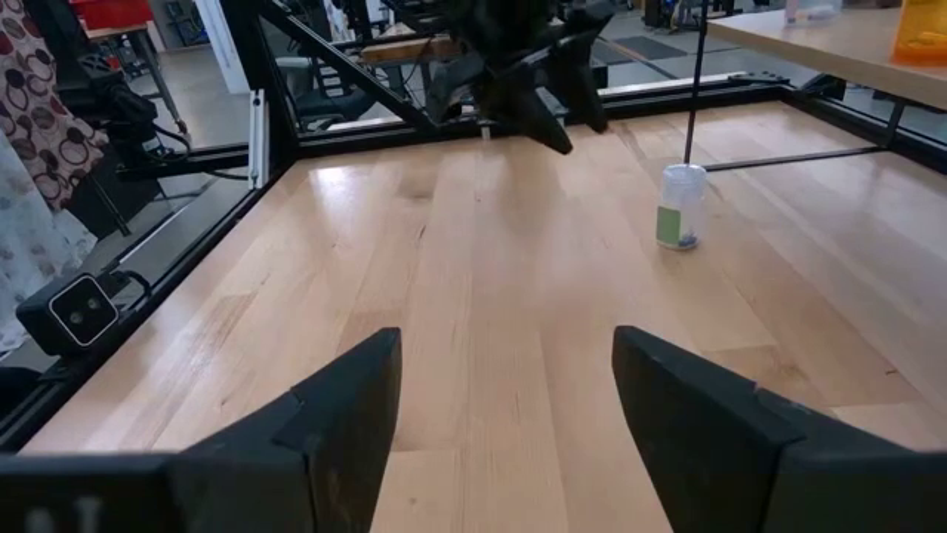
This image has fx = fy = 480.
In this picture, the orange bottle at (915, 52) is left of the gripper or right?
right
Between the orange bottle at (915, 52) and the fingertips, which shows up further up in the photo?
the orange bottle at (915, 52)
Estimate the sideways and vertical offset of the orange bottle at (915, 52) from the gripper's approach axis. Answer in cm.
right by 20.7 cm and up by 7.2 cm
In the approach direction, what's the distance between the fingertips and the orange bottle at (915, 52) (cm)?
15.9 cm
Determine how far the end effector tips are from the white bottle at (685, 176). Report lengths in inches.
12.1 in
